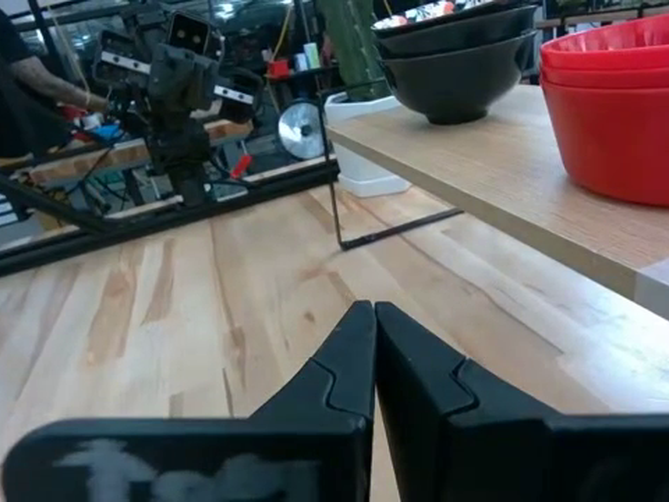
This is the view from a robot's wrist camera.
The camera sees the spot at pixel (x=271, y=247) at a depth of 58 centimetres.
Relative to the camera, the spot at pixel (x=180, y=130) sits at a depth of 66 centimetres.
From the viewpoint of this photo, the spot at pixel (x=0, y=357) is 46 centimetres away.
The distance from the camera to the spot at pixel (x=193, y=145) comes out to 68 centimetres.
The actual distance between the spot at pixel (x=305, y=267) and the spot at pixel (x=180, y=130) is close to 31 centimetres.
The estimated depth of the spot at pixel (x=305, y=267) from the camera is 51 centimetres.
